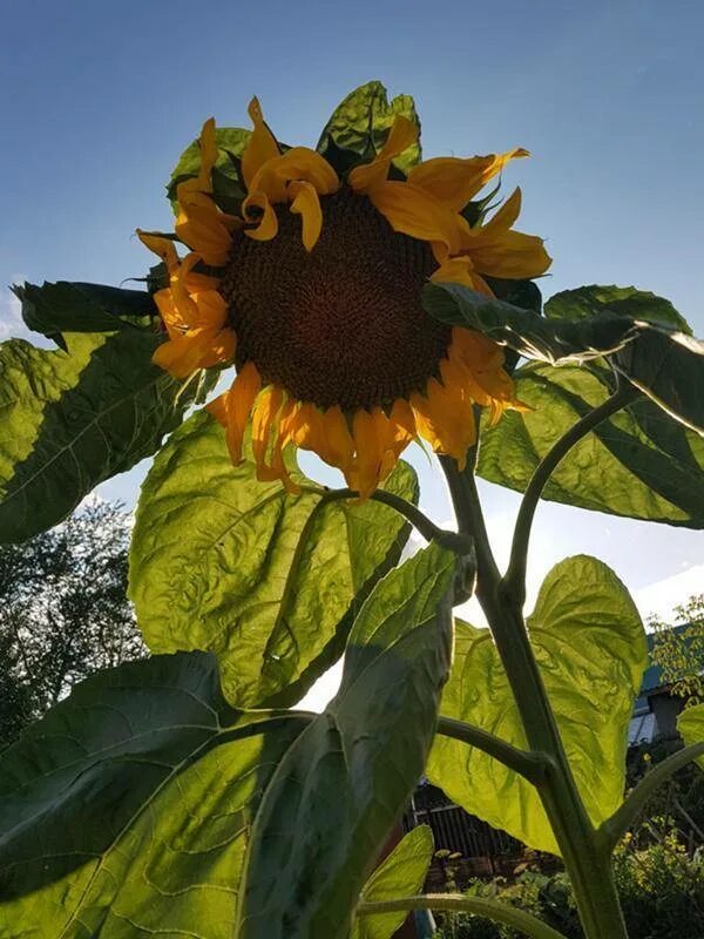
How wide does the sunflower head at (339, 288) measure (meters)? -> I'd say 0.297 m.
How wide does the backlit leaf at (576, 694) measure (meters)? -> I'd say 0.147 m.
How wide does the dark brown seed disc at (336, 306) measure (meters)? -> I'd say 0.170 m.
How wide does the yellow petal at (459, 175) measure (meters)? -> I'd say 0.033 m.
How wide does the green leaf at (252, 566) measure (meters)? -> I'd say 0.181 m.
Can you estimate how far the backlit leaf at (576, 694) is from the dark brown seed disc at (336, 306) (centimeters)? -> 34.7 cm or so.
